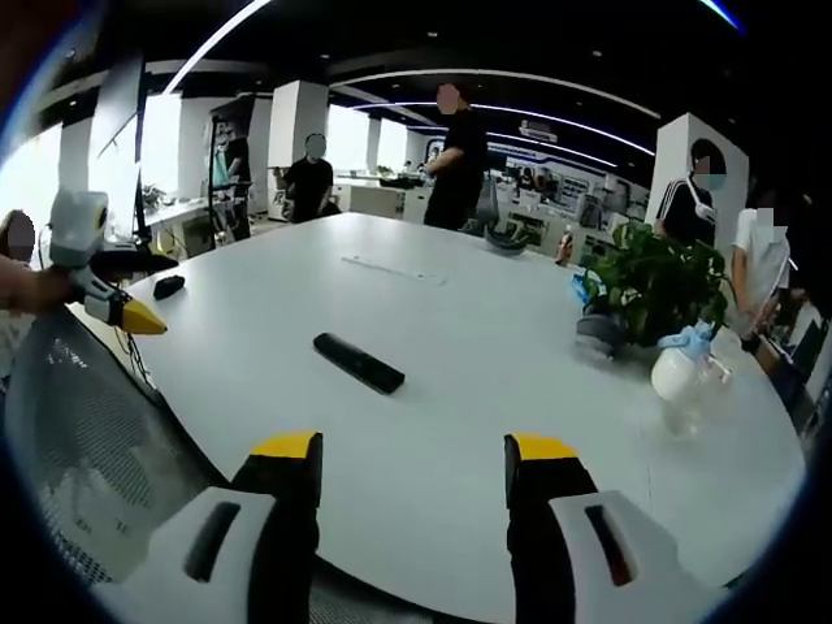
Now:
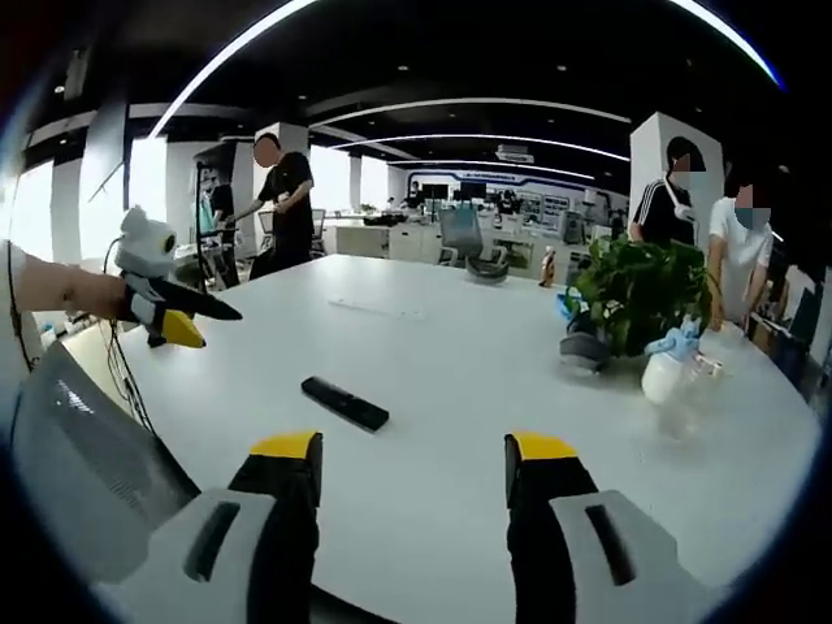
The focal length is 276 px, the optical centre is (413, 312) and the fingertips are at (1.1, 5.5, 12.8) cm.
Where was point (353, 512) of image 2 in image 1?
[362, 479]
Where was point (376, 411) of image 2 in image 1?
[391, 373]
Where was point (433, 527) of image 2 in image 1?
[444, 498]
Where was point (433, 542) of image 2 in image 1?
[442, 514]
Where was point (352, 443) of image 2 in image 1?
[366, 406]
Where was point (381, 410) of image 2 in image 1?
[397, 372]
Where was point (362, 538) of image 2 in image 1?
[372, 506]
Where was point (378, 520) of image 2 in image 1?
[390, 487]
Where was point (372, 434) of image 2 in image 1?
[386, 397]
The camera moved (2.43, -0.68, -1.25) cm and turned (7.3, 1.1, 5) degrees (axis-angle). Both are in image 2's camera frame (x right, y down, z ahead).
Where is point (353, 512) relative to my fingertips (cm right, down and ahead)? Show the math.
Match in image 1: (362, 479)
Lens distortion: too large to triangulate
Depth ≈ 22.4 cm
Right of the camera ≈ -6.2 cm
Down from the camera ≈ 20.6 cm
From the fingertips = (right, down, depth) - fingertips = (-6.2, 20.6, 22.4) - (1.1, 5.5, 12.8) = (-7.3, 15.1, 9.6) cm
Is that point where the fingertips would close? no
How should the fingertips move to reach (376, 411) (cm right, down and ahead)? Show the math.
Match in image 1: (391, 373)
Lens distortion: too large to triangulate
Depth ≈ 36.3 cm
Right of the camera ≈ -5.2 cm
Down from the camera ≈ 13.7 cm
From the fingertips = (right, down, depth) - fingertips = (-5.2, 13.7, 36.3) - (1.1, 5.5, 12.8) = (-6.3, 8.2, 23.5) cm
Is that point where the fingertips would close? no
